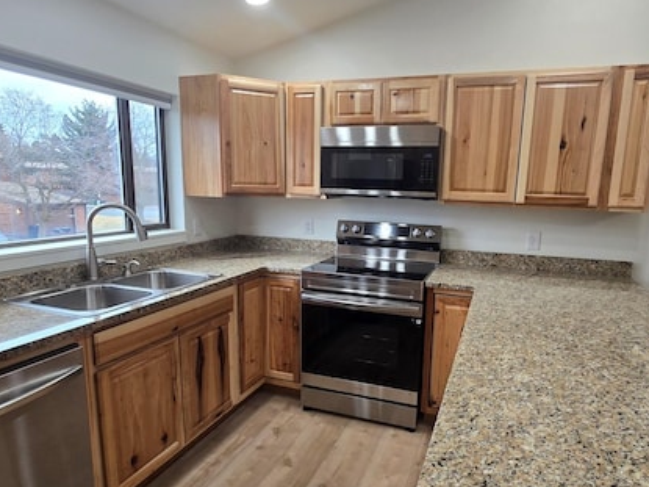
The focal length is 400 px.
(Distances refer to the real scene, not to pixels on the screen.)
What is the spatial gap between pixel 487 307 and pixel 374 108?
55.8 inches

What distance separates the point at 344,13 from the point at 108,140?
169 centimetres

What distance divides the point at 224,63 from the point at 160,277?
1.67 metres

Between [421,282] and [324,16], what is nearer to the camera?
[421,282]

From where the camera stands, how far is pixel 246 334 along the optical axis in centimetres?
258

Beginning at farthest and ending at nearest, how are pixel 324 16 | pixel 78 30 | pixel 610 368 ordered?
pixel 324 16 > pixel 78 30 > pixel 610 368

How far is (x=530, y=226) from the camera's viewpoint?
96.0 inches

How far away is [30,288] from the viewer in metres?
2.03

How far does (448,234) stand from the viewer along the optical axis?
2659mm

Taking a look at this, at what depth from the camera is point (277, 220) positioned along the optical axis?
3.24 meters

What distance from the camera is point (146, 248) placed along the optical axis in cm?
261

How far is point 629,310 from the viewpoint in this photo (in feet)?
5.24

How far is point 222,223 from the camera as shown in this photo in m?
3.27

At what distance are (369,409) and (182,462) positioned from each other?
104cm

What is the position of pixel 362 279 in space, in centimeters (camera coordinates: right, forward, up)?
(23, 234, -21)

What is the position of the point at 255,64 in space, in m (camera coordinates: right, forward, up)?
(-0.48, 3.11, 1.32)

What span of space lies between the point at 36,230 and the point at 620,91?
10.0 ft

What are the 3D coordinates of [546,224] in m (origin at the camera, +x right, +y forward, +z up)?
(1.41, 2.40, 0.12)

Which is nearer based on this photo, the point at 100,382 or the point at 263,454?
the point at 100,382

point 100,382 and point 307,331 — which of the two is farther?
point 307,331

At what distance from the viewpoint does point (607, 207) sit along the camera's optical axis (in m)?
2.03

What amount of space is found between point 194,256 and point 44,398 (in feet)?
5.14

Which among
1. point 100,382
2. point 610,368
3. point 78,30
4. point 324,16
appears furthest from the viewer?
point 324,16
